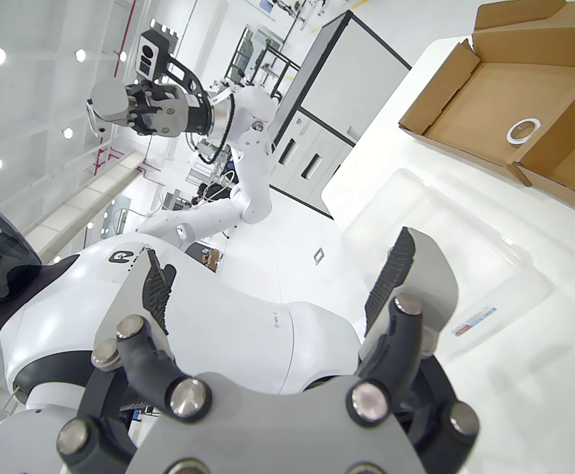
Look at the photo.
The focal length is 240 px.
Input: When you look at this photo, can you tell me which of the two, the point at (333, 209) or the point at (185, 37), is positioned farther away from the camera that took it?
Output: The point at (185, 37)
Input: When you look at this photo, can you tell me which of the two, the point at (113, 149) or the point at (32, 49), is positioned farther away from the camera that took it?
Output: The point at (113, 149)
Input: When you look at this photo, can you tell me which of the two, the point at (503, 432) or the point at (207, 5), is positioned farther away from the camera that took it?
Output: The point at (207, 5)
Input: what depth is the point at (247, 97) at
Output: Approx. 40 cm
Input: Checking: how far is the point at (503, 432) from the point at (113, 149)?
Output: Approx. 690 cm
